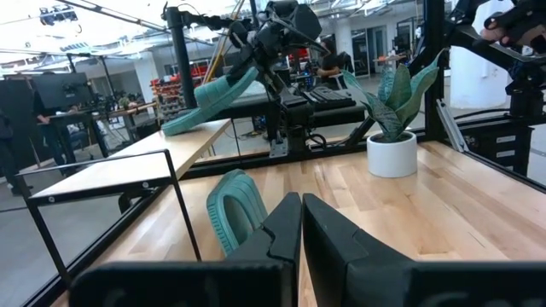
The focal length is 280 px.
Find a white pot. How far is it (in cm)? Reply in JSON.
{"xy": [391, 156], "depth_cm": 52.7}
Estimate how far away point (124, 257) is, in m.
0.433
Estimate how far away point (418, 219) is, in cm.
40.2
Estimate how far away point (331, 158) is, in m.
0.698
